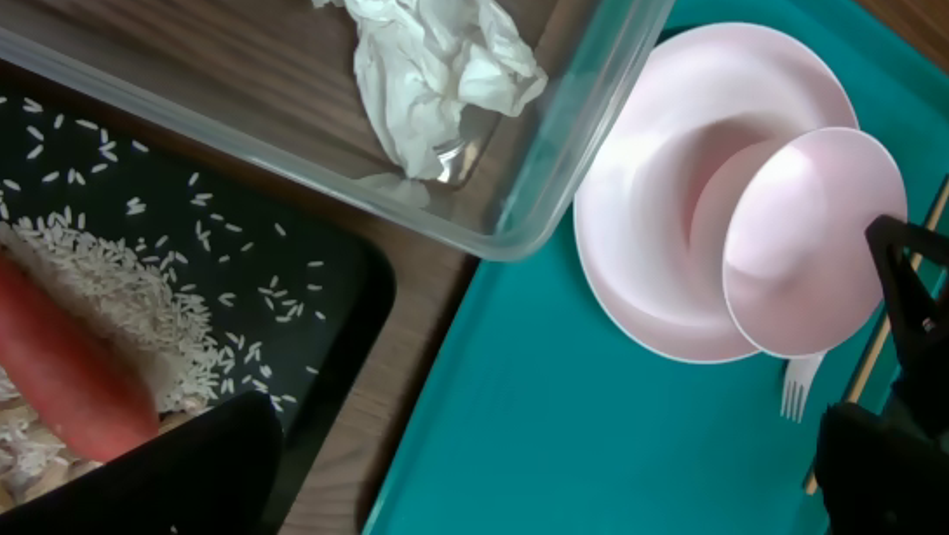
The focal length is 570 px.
Estimate the straight-line distance from the gripper tips to the teal tray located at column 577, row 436. (Unit: millimetres)
250 mm.
Tell me how much farther the gripper must advance to line up with the carrot. (Unit: millimetres)
101 mm.
how far to strafe and how far to raise or lower to aim at the tissue located at column 446, row 58
(Unit: millimetres)
47 mm left, 26 mm up.
what sideways move puts the gripper in line with the white fork (millimetres)?
155 mm right.
How much distance separates the camera from the tissue located at column 446, row 58 (millimetres)?
258 mm.
Would the hand remain short of the white fork following a 430 mm forward move along its axis? (Y/N)
N.
Which way to the carrot from the tool tip, left or right?
Left.
